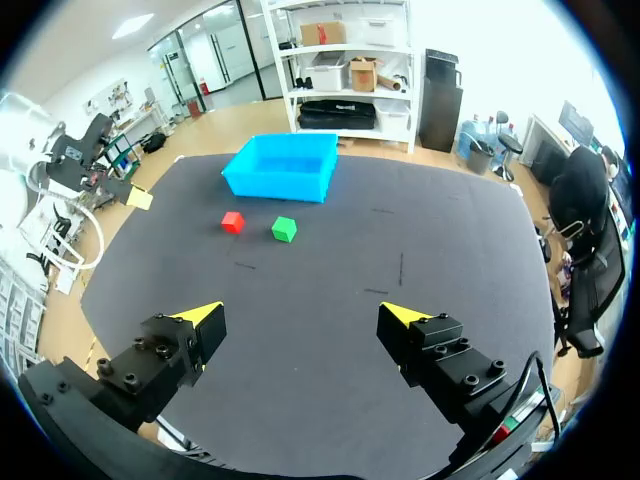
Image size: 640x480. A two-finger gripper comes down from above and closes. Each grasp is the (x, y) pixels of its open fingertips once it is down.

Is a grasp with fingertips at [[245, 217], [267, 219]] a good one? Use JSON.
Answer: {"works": false, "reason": "finger_hits_object"}

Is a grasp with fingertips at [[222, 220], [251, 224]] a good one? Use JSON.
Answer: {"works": true}

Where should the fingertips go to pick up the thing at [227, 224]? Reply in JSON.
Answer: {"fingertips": [[220, 228], [249, 222]]}

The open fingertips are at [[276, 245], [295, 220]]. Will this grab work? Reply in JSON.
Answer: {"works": true}

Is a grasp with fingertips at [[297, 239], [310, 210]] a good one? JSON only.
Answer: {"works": false, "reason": "slips"}

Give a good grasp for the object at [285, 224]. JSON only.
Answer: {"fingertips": [[276, 247], [294, 218]]}

